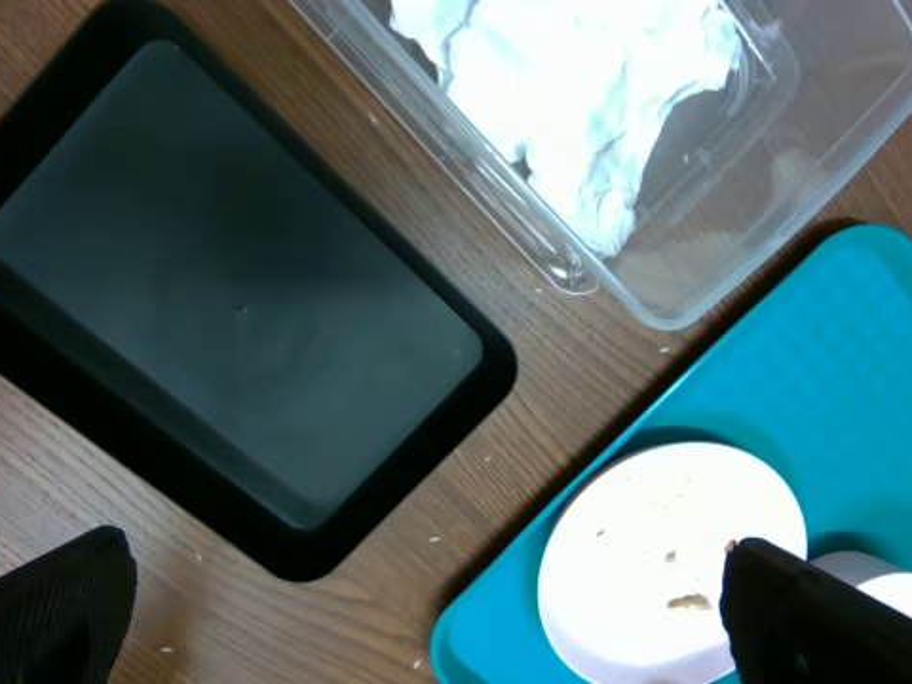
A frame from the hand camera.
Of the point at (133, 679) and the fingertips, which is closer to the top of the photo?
the fingertips

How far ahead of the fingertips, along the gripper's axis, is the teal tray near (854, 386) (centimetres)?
29.0

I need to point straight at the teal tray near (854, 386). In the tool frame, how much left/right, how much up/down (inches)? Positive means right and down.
[11.2, 5.4]

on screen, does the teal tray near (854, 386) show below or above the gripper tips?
above

